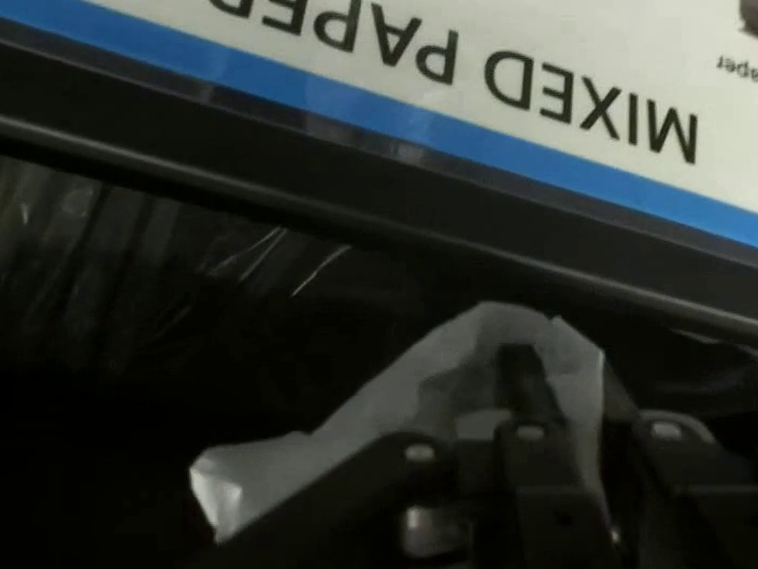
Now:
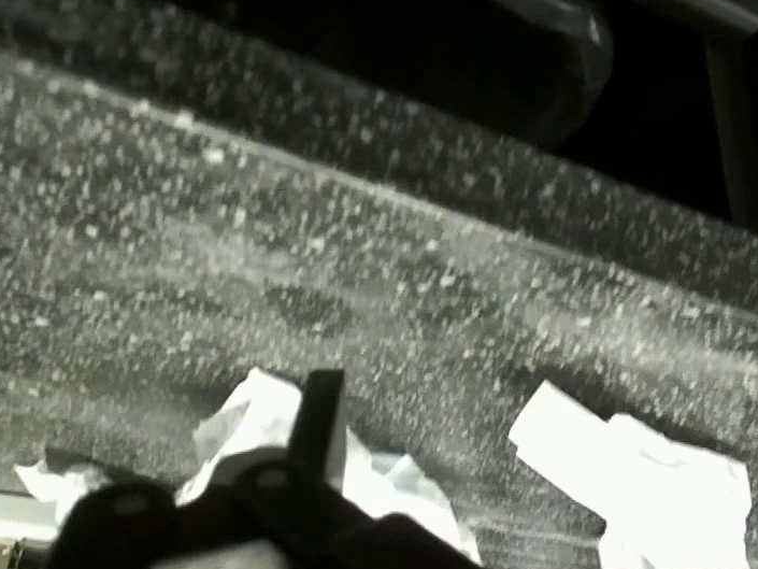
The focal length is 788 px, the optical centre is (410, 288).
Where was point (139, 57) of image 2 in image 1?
out of view
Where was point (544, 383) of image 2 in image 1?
out of view
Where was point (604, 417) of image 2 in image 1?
out of view
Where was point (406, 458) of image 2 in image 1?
out of view
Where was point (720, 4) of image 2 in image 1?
out of view
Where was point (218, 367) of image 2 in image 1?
out of view
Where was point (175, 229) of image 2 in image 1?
out of view
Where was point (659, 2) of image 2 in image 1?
out of view
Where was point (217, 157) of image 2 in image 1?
out of view
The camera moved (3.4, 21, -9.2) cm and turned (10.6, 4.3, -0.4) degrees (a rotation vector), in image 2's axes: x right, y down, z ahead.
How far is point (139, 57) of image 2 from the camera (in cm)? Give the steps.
Same point in image 1: out of view, so can't triangulate
Depth ≈ 18.7 cm
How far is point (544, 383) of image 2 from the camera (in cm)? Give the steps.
Same point in image 1: out of view, so can't triangulate
Depth ≈ 29.2 cm
